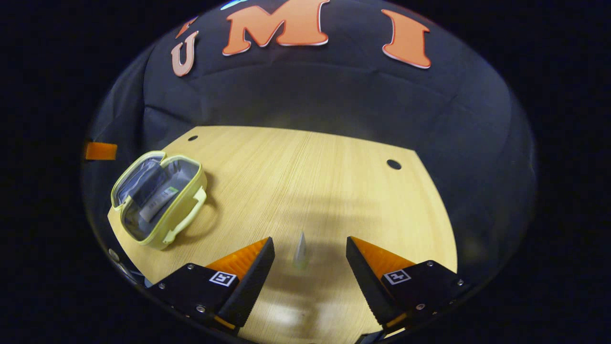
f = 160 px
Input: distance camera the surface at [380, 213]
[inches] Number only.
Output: 11.6
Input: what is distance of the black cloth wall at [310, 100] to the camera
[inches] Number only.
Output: 17.4
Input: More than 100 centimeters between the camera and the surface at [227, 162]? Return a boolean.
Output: False
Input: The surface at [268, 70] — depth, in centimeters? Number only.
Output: 36.2
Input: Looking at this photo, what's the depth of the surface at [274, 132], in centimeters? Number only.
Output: 55.3
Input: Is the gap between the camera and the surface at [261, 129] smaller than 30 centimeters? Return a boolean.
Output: False
